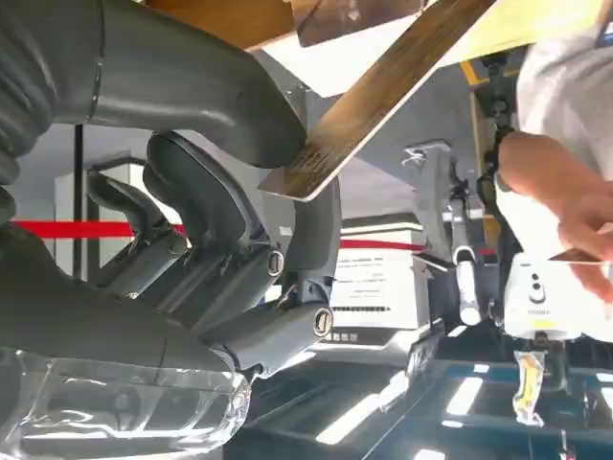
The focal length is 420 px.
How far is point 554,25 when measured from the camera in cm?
44.6

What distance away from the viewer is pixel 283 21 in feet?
0.624

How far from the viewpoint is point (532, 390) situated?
1742mm

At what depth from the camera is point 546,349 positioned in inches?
71.15

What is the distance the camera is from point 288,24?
188 mm

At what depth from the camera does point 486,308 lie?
6.677 ft

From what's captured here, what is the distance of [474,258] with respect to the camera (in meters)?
2.004

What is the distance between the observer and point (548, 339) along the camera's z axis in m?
1.818
